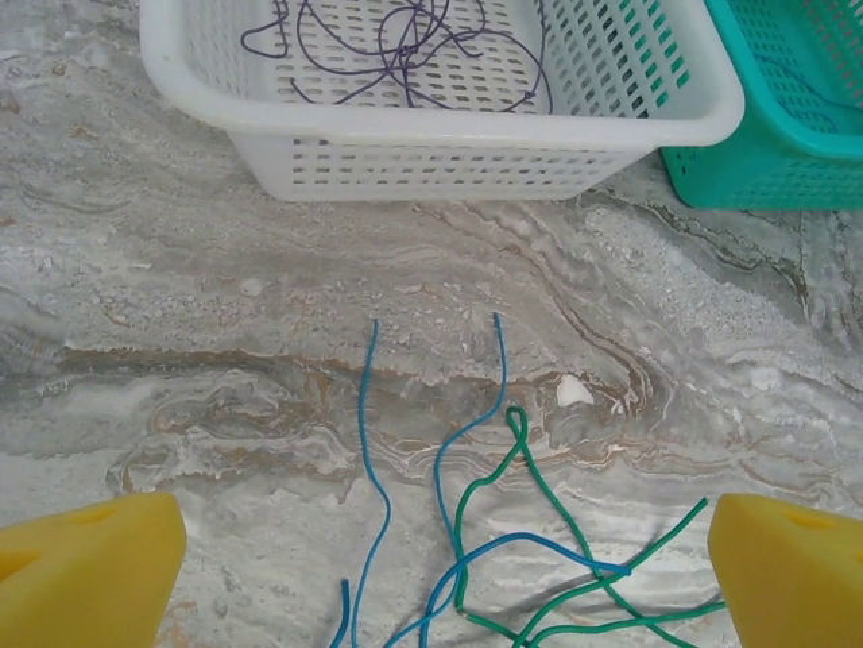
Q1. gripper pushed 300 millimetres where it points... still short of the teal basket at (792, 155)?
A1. No

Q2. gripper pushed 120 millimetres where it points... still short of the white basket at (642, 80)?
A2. Yes

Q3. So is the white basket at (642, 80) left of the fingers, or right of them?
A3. right

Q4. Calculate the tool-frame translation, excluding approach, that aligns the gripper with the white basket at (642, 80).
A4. 111 millimetres right and 68 millimetres up

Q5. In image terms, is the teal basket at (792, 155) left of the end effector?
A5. No

